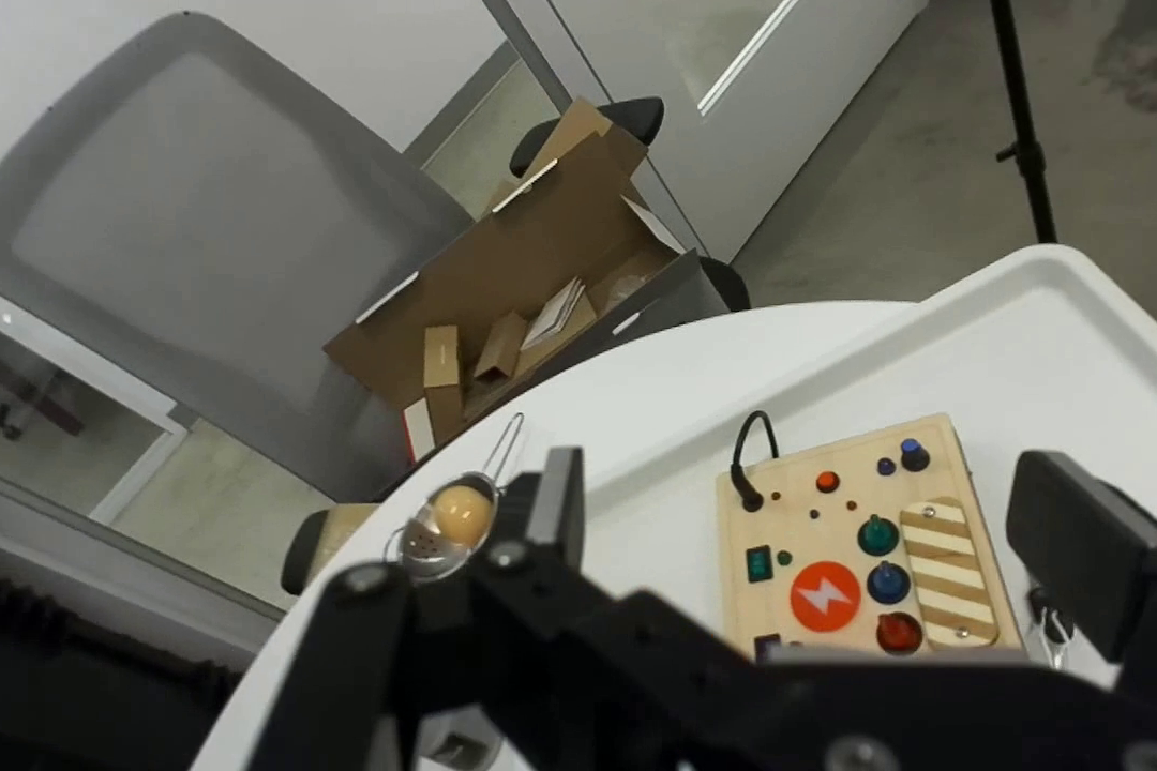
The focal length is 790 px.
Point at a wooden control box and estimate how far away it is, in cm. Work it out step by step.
Position in the image: (843, 535)
Opposite edges: (720, 599), (986, 528)
Apparent size = sqrt((986 - 720)^2 + (599 - 528)^2) = 275 px
True size ≈ 15.7 cm
Depth = focal length * true size / apparent size = 790 * 15.7 / 275 = 45.1 cm
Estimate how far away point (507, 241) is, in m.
0.975
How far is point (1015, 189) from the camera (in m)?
1.585
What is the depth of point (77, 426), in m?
2.685
